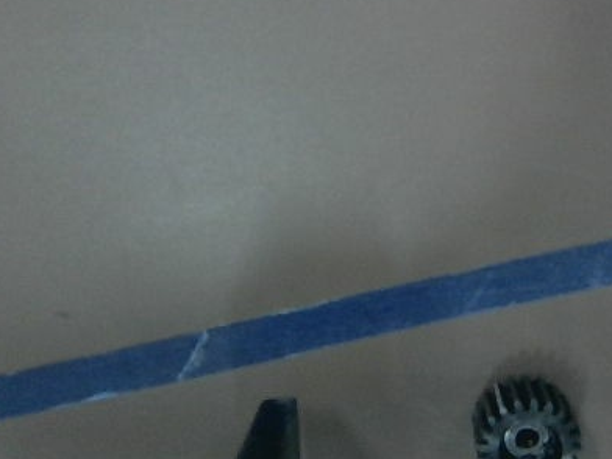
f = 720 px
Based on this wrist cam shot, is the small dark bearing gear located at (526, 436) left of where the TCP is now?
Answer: No
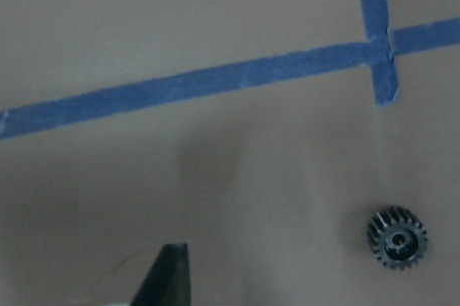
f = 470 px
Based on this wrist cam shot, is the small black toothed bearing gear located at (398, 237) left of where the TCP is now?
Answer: No
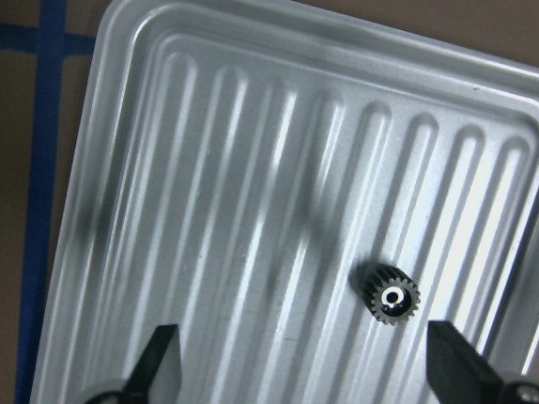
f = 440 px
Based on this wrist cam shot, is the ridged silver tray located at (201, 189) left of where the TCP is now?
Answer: Yes
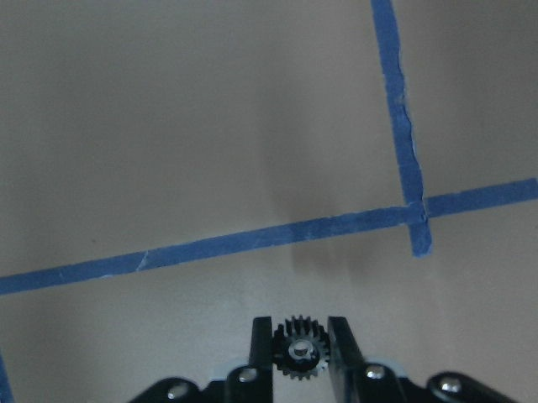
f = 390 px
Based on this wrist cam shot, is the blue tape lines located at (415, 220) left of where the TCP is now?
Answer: No
